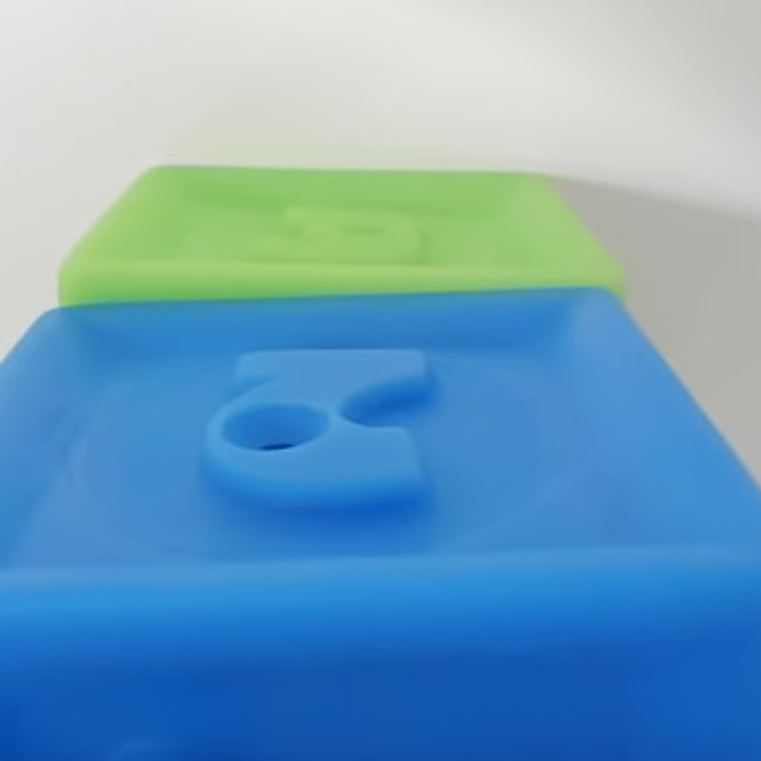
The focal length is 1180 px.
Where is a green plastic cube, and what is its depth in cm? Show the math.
Pixel: (338, 236)
Endpoints: (83, 238), (583, 227)
Span in the image = √((583 − 83)² + (238 − 227)²) = 500 px
True span ≈ 5.4 cm
Depth = focal length × true span ÷ span in the image = 1180 × 5.4 ÷ 500 = 12.7 cm
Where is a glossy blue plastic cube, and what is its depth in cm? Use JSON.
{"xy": [315, 620], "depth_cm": 6.4}
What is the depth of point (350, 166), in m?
0.157
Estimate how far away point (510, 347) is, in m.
0.101
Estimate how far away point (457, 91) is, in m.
0.155
